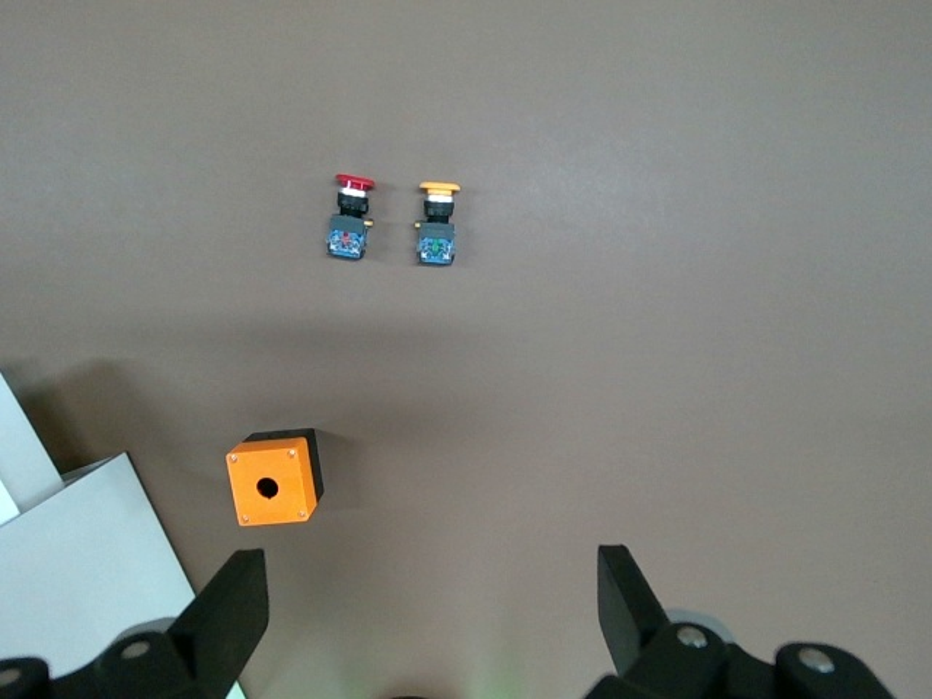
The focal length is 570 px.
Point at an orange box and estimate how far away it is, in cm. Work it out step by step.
Pixel: (273, 466)
Opposite edges: (230, 481), (320, 474)
Size in the image = √((320 - 230)² + (481 - 474)²) = 90 px
Physical size ≈ 8.8 cm
Distance from the camera = focal length · physical size / size in the image = 570 · 8.8 / 90 = 55.7 cm
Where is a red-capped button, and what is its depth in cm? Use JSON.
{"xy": [351, 181], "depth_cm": 53.1}
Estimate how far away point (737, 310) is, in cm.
57.8
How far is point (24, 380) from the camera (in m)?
0.60
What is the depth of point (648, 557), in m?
0.63
